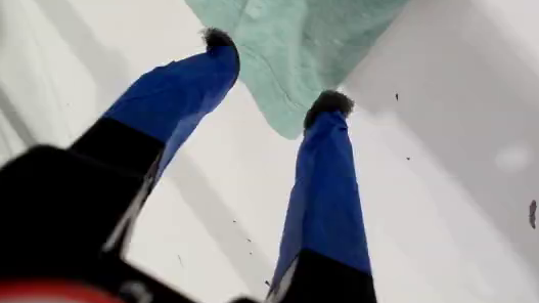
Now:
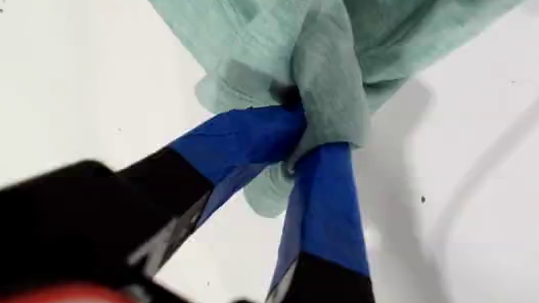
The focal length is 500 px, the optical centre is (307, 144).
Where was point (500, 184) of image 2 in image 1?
out of view
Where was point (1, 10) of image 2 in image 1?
out of view
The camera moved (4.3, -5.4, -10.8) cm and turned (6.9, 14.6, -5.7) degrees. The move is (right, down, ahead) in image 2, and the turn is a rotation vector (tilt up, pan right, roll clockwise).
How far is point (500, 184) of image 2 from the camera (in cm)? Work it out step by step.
Same point in image 1: out of view, so can't triangulate
Depth by eye ≈ 22.2 cm
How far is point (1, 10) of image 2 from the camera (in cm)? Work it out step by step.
Same point in image 1: out of view, so can't triangulate
Depth by eye ≈ 34.4 cm
